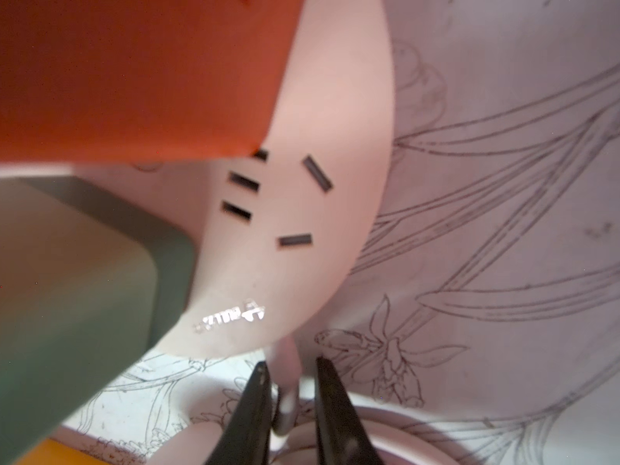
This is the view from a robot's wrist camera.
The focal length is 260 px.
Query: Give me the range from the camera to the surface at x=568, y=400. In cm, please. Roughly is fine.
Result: 8 centimeters or so.
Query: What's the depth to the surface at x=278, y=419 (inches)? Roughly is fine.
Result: 4 inches or so.
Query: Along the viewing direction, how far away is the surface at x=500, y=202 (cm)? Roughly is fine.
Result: It's about 7 centimeters away.
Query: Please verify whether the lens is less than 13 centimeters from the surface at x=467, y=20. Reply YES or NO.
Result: YES
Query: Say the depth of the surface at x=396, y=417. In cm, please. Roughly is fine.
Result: The camera is 10 centimeters from the surface at x=396, y=417.
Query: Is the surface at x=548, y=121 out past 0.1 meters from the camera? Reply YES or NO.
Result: NO
